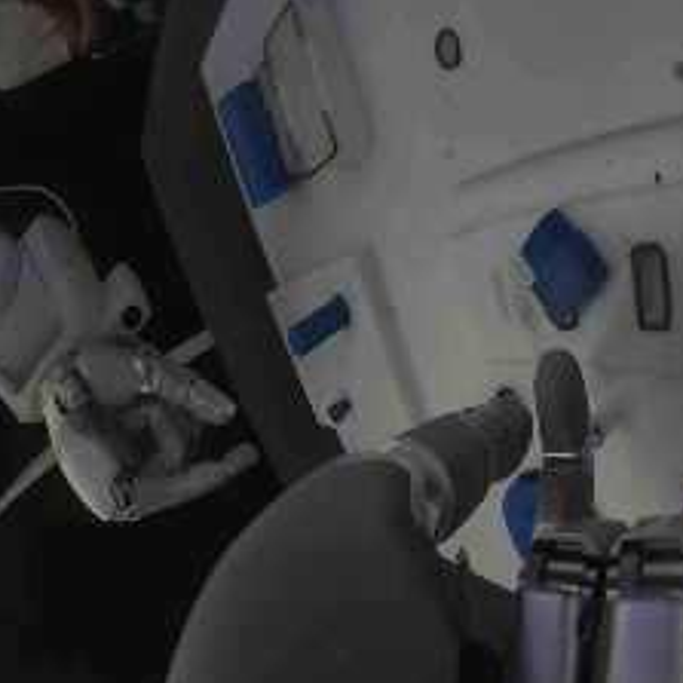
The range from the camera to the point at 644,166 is 10.5cm.
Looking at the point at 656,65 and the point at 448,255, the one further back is the point at 448,255.
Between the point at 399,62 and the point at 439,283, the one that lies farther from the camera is the point at 439,283.
